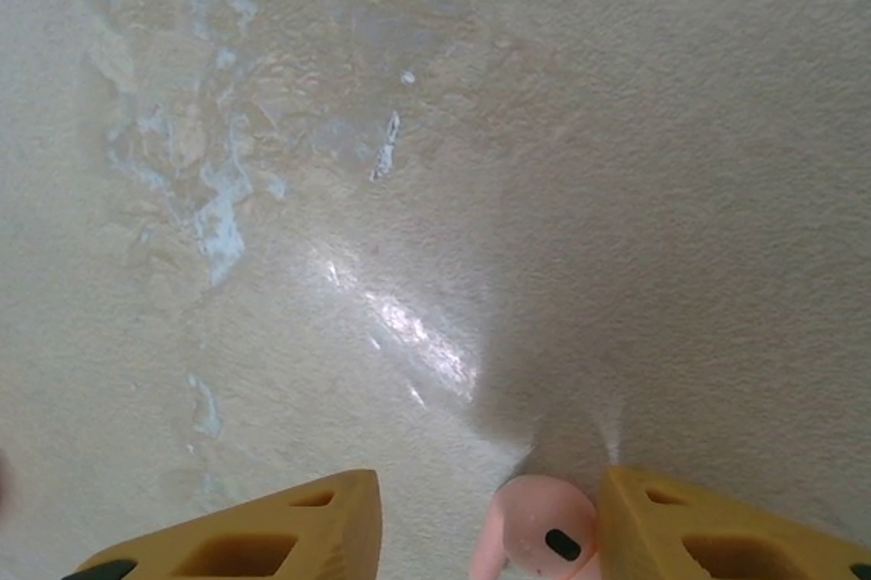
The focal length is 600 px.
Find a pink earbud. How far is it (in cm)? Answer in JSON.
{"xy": [539, 527], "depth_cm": 9.4}
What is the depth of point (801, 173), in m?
0.078
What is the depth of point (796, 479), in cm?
8.7
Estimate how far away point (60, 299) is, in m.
0.149
